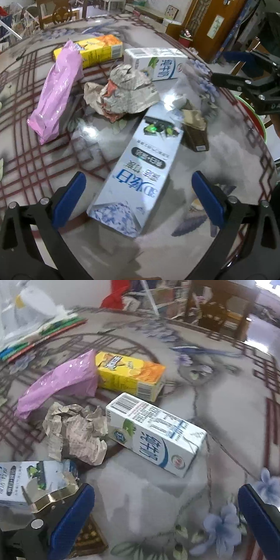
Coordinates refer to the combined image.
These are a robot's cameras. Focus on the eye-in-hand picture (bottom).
Looking at the milk carton at (157, 434), how wide is it, in mm? A rough figure will do.
=> About 63 mm
Need depth of the milk carton at (157, 434) from the camera. Answer in mm. A rough figure will do.
=> About 183 mm
